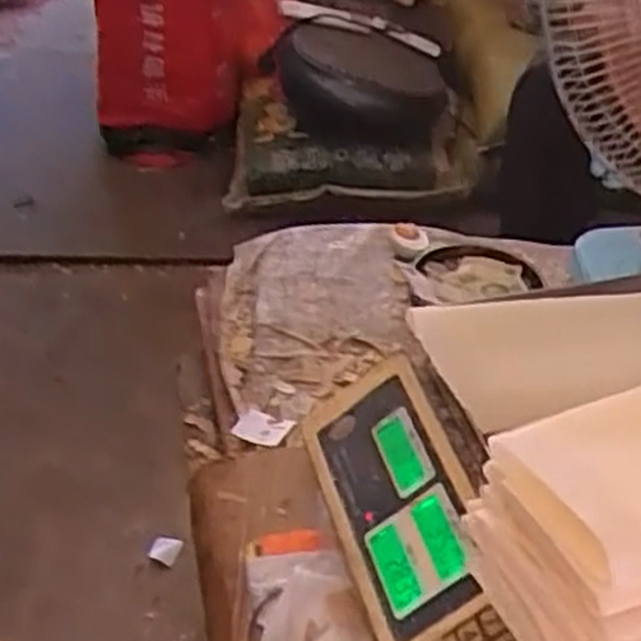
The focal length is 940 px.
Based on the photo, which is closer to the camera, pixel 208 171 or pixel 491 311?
pixel 491 311

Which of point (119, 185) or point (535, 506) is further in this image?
point (119, 185)

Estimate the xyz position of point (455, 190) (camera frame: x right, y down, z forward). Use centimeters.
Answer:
(27.1, -26.0, 186.4)

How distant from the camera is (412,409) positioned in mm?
639

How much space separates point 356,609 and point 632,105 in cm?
47.4

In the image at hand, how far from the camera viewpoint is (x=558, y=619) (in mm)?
432

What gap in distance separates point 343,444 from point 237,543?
116mm

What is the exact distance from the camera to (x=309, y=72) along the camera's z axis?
1802mm

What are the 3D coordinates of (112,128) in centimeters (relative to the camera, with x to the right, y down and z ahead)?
(-43.9, -40.7, 199.8)

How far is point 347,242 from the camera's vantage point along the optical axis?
0.980 m

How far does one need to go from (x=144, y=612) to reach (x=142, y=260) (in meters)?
0.704

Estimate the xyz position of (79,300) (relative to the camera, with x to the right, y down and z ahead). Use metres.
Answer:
(-0.407, -0.035, 1.602)

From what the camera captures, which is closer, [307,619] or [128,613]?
[307,619]

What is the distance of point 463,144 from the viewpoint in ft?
6.116

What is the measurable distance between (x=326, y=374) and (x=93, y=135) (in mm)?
1284

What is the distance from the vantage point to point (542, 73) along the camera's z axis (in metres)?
1.647

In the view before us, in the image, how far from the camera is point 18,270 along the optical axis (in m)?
1.645

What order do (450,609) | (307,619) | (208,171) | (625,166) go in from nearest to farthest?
(450,609) → (307,619) → (625,166) → (208,171)

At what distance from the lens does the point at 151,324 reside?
5.115 feet

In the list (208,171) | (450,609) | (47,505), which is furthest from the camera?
(208,171)

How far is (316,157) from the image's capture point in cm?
178.7

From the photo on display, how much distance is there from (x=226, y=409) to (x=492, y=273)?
297 mm

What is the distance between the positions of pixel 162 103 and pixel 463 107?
0.605 metres
